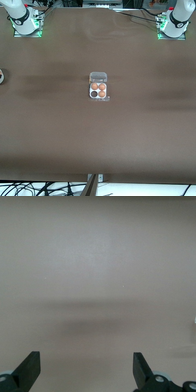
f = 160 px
### Estimate the distance between the camera and the spot at 167,313. Roughly is fine. Say it as you would aloud.
Twenty-three inches.

### Is the spot at 25,212 in front of the spot at 169,337, as seen from the camera? Answer yes or no.
Yes.

### What is the depth value of the spot at 119,316? Roughly is fine. Say it as you would aloud.
Twenty-three inches.

### the depth at the spot at 163,265? Roughly is fine. Say it as you would aloud.
Twenty-two inches.

### Work out how far the spot at 99,339 is from the camera's viewpoint. Roughly is fine. Say it as you would aloud.
Twenty-three inches.

### Can you estimate how far the spot at 169,337 is from the spot at 99,339? Roughly is fine. Say it as you would aloud.
Eleven inches.

